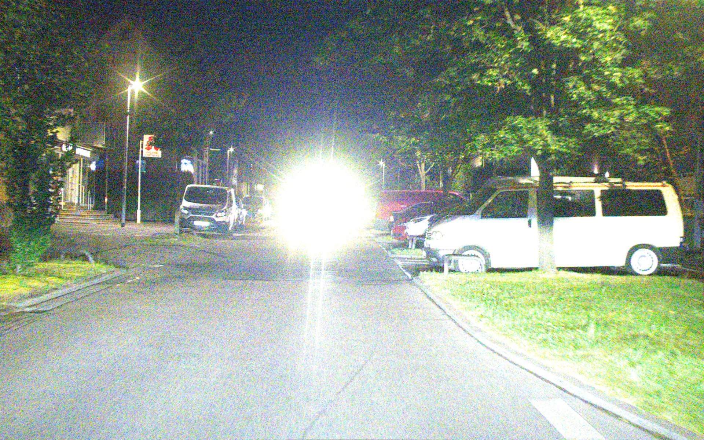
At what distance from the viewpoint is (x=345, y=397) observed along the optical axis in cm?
966

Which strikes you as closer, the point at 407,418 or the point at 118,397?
the point at 407,418

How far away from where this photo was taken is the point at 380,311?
676 inches

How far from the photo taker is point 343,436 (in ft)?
26.6

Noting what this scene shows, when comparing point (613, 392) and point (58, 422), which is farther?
point (613, 392)

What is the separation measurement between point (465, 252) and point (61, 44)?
866 centimetres

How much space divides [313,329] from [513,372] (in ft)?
13.1

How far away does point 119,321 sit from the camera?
1532 cm

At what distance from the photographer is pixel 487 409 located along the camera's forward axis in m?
9.20

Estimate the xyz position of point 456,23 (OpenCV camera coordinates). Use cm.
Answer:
(182, -326, 2147)

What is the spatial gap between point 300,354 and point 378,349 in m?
0.93

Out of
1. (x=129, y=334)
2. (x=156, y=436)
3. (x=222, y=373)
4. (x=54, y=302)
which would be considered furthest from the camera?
(x=54, y=302)

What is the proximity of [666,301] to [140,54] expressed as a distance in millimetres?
65063

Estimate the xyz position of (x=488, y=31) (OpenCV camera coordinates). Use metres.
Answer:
(2.43, -3.19, 21.95)

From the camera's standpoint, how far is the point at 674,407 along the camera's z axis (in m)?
8.90

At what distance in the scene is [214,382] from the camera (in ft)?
34.3

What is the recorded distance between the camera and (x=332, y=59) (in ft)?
77.2

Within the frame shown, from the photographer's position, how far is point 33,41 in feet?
68.2

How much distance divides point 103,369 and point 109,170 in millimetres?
61786

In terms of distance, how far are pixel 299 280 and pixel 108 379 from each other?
13.7 meters

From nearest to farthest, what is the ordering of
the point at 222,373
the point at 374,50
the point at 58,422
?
the point at 58,422 → the point at 222,373 → the point at 374,50

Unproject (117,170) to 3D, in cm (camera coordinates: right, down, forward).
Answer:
(-1326, -254, 7181)

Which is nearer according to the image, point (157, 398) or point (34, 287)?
point (157, 398)
